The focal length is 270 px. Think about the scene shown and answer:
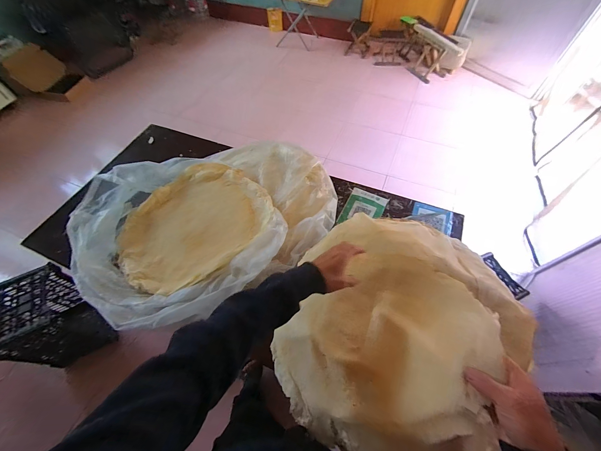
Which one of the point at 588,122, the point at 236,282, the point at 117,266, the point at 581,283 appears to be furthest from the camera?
the point at 588,122

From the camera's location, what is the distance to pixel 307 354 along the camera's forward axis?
0.54 m

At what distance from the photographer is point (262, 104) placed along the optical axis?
8.634ft

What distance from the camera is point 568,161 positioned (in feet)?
5.48

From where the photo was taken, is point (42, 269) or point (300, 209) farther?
point (42, 269)

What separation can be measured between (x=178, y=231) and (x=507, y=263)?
1.95 metres

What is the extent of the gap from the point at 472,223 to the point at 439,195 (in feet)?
1.00

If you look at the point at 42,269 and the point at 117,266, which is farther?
the point at 42,269

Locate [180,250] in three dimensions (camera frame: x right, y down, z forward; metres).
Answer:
(-0.382, 0.078, 0.851)

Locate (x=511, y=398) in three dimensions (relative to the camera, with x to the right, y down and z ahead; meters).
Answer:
(0.258, 0.212, 0.327)

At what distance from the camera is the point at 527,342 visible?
0.54m

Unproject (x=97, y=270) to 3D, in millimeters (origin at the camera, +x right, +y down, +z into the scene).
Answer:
(-606, 133, 795)

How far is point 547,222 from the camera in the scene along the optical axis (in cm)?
166.6

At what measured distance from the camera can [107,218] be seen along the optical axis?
2.900ft

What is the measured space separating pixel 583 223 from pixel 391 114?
1.53 m

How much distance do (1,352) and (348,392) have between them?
54.64 inches

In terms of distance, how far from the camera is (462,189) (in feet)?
6.64

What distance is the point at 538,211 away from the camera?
174.2 centimetres

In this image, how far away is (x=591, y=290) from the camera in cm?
96.1

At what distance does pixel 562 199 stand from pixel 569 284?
2.460 feet

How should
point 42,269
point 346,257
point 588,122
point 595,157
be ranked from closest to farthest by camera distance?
point 346,257 < point 42,269 < point 595,157 < point 588,122

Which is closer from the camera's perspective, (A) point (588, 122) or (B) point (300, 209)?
(B) point (300, 209)

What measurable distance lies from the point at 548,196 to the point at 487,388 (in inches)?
80.41
